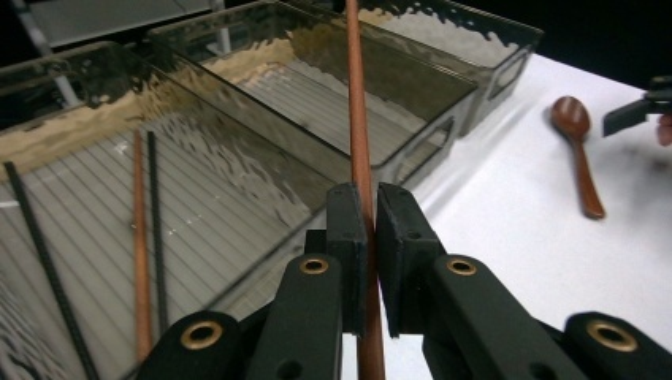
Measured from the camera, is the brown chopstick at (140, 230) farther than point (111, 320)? yes
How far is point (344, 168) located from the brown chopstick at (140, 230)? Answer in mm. roughly 155 millimetres
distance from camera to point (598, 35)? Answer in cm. The depth is 64.4 centimetres.
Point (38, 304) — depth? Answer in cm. Somewhere near 20.9 centimetres.
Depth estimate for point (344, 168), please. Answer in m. The camera is 0.213 metres from point (344, 168).
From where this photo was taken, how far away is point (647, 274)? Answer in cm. The depth is 26.1 centimetres.
